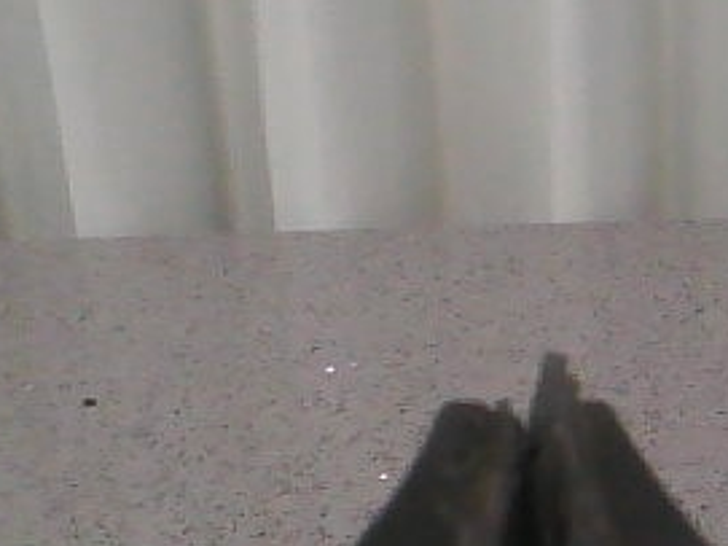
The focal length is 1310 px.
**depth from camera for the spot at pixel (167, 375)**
680 mm

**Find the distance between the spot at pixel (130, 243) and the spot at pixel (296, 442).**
287 mm

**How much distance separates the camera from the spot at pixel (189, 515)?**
562 mm

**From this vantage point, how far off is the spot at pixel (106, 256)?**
836 mm

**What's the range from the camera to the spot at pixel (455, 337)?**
683 mm

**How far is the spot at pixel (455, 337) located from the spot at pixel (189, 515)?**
181 mm

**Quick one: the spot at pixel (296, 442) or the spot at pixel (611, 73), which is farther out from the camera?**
the spot at pixel (611, 73)

